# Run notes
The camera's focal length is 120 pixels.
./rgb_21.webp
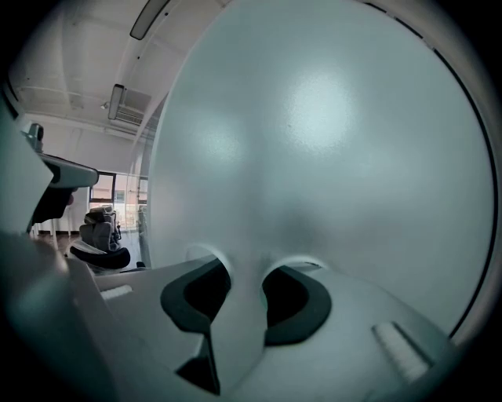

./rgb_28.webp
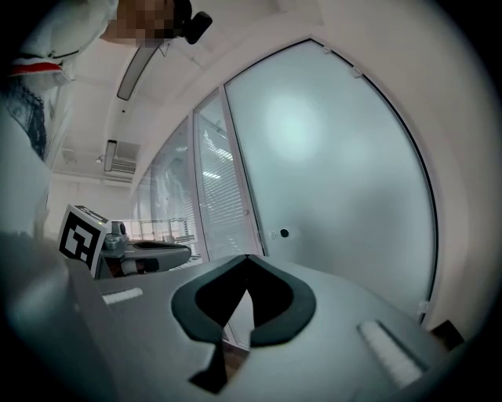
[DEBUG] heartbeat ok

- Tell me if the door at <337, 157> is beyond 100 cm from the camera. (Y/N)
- N.
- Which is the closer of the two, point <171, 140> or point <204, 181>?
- Point <204, 181>.
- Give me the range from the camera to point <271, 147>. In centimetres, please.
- 56.9 cm.
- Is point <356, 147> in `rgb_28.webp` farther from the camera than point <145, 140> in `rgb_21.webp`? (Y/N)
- N.
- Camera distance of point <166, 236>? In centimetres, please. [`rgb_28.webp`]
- 106.4 cm.
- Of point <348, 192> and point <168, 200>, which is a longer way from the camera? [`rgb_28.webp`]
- Point <168, 200>.
